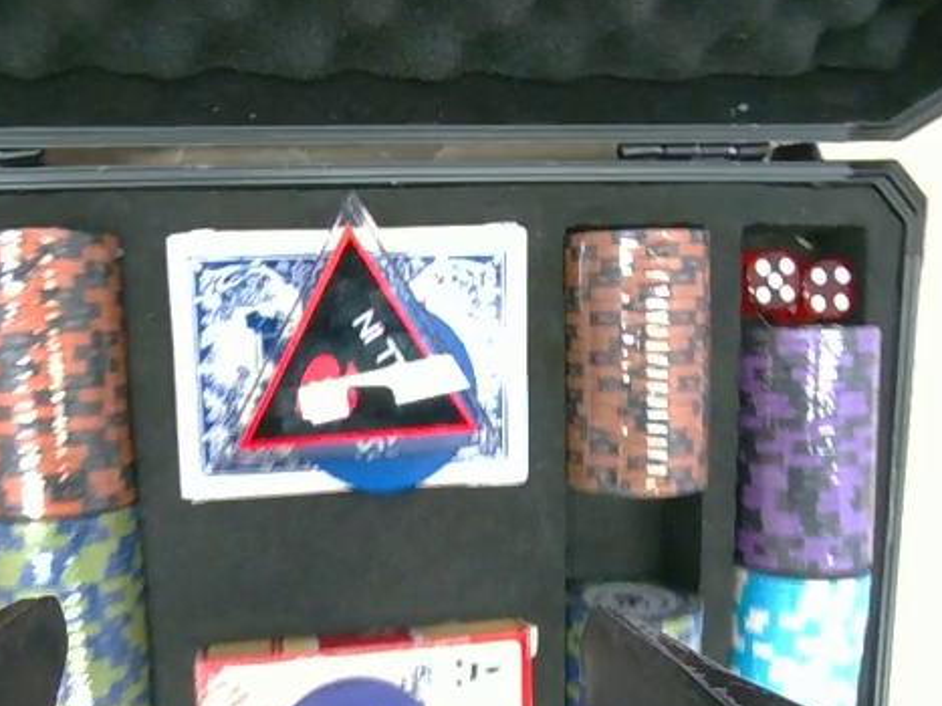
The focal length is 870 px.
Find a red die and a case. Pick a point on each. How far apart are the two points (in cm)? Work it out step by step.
Red die: at (771, 265), depth ≈ 24.6 cm
Case: at (136, 113), depth ≈ 20.6 cm
Gap across the image ≈ 17.2 cm
Depth gap = 24.6 − 20.6 = 4.0 cm
Distance = √(gap across the image² + depth gap²) = √(17.2² + 4.0²) = 17.7 cm
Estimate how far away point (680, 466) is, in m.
0.227
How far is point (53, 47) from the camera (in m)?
0.202
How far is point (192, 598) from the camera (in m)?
0.230
